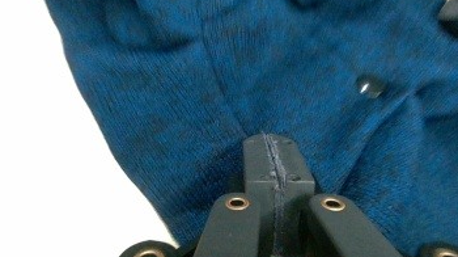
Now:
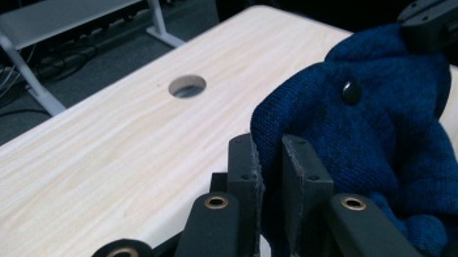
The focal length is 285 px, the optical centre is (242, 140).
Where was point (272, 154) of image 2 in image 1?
moved
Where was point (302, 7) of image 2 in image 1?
out of view
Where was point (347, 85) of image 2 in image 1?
moved
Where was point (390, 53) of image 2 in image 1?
moved
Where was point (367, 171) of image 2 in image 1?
moved
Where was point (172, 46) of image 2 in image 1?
out of view
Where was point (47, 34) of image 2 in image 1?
out of view
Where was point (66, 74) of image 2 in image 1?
out of view
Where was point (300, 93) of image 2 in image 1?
moved
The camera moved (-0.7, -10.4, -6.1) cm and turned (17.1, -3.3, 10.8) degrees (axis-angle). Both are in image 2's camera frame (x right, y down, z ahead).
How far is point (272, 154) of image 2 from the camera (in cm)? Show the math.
Same point in image 1: it moved, so can't triangulate
Depth ≈ 9.5 cm
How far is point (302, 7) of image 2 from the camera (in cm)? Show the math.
Same point in image 1: out of view, so can't triangulate
Depth ≈ 132.5 cm
